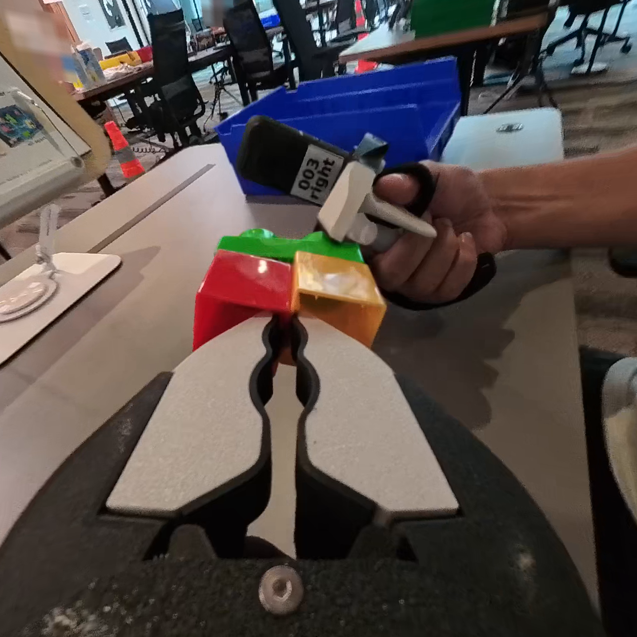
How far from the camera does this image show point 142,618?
0.04m

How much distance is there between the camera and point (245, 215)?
521 millimetres

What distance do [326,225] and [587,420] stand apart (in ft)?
1.21

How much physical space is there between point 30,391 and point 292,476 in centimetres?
27.1

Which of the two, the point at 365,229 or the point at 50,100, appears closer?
the point at 365,229

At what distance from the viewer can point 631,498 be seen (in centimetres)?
30.4

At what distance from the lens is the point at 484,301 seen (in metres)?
0.31

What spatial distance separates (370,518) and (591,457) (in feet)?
1.30

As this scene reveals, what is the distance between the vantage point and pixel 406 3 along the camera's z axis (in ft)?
6.14

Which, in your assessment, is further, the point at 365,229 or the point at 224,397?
the point at 365,229

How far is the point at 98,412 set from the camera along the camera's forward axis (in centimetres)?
27.6

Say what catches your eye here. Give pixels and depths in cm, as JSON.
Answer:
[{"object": "grey table", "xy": [68, 376], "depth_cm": 31.4}, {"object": "red block", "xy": [243, 284], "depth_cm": 12.6}, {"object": "green two-stud block", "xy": [276, 245], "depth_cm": 15.8}, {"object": "blue bin", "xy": [359, 118], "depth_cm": 42.3}, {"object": "orange block", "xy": [336, 289], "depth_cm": 12.7}]

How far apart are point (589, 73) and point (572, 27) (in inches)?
46.40

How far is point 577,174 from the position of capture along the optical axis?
0.944 feet

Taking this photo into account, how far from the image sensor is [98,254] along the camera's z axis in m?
0.50

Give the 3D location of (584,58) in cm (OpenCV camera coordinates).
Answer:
(231.8, -228.3, 356.4)

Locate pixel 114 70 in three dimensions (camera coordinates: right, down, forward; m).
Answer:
(-1.522, -1.818, 2.637)

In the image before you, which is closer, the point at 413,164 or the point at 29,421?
the point at 413,164
